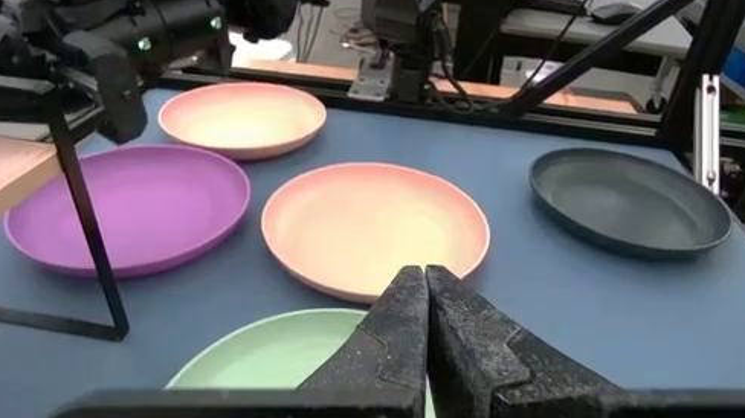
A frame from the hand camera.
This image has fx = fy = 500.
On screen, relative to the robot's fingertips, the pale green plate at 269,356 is lower.
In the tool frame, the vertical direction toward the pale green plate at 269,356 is down.
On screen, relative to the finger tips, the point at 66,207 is higher.
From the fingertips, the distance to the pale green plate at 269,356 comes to 23 centimeters.
